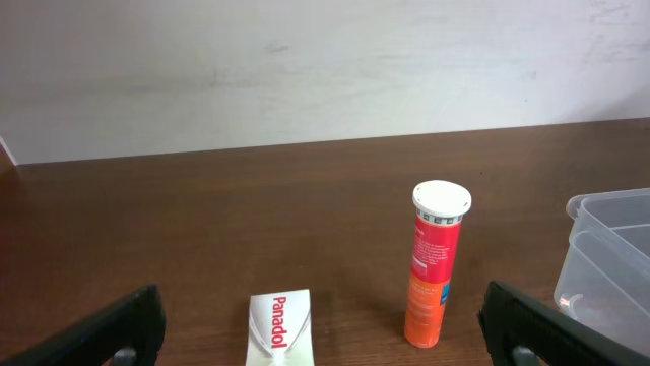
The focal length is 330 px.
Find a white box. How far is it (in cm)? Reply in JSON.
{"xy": [278, 310], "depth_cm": 26.2}
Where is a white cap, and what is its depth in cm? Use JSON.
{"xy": [441, 197], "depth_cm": 20.0}
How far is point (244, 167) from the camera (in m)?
0.554
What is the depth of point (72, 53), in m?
0.525
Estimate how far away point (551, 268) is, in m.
0.322
